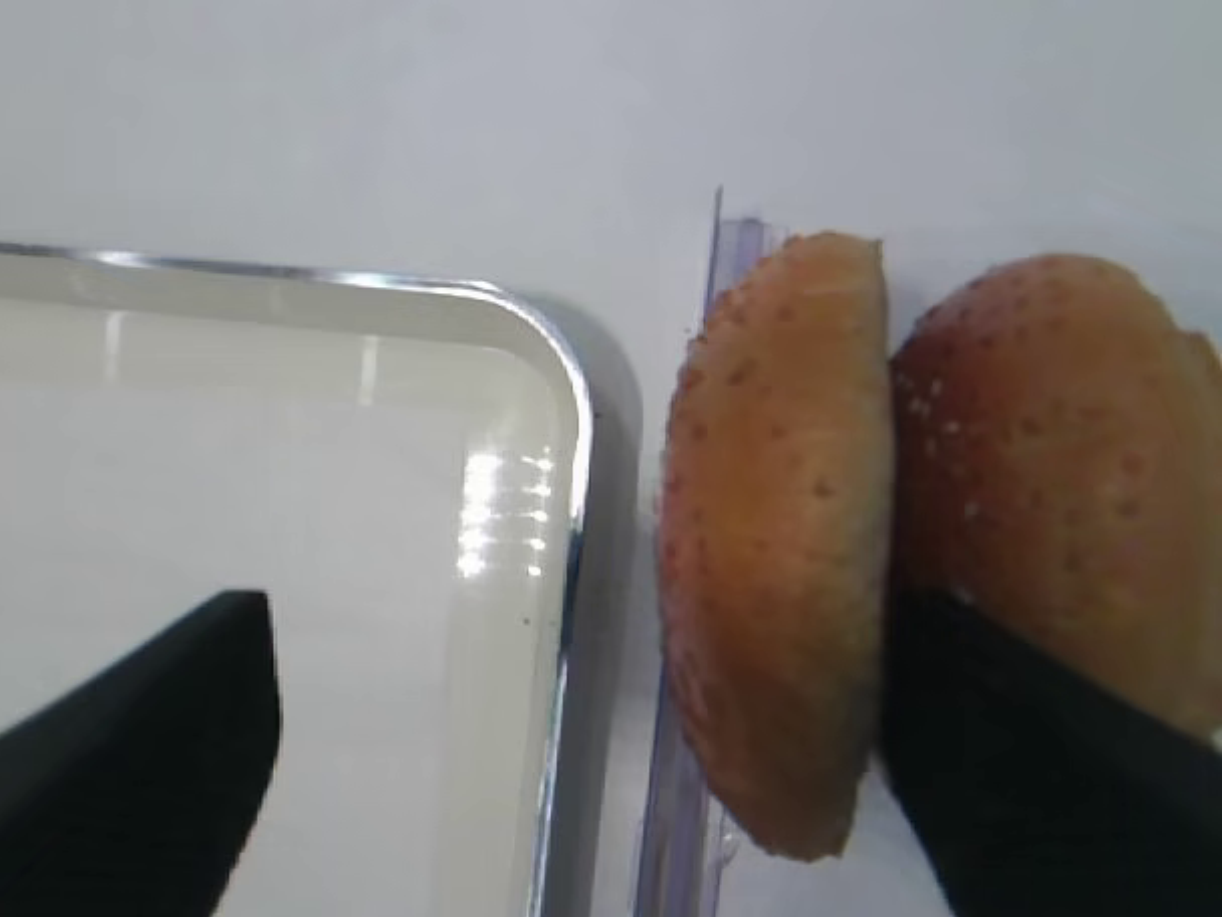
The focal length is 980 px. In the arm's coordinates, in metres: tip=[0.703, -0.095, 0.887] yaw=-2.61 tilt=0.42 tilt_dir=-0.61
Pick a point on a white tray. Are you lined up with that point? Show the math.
White tray: pixel (358, 447)
Going straight down, the gripper lands at: (657, 566)
Offset right in the picture ≈ -0.068 m
Offset up in the picture ≈ 0.026 m
Picture right, in the arm's axes = (cos(yaw), sin(yaw)) = (cos(-2.61), sin(-2.61)) = (-0.862, -0.507)
Picture up, in the arm's axes = (-sin(yaw), cos(yaw)) = (0.507, -0.862)
Move = offset right × picture right + offset up × picture up = -0.068 × (-0.862, -0.507) + 0.026 × (0.507, -0.862) = (0.072, 0.012) m
Goal = tip + move = (0.703, -0.095) + (0.072, 0.012) = (0.775, -0.083) m
Length of the move = √(0.072² + 0.012²) = 0.073 m
Lined up (within 0.02 m)? 0.073 ≥ 0.02, so no
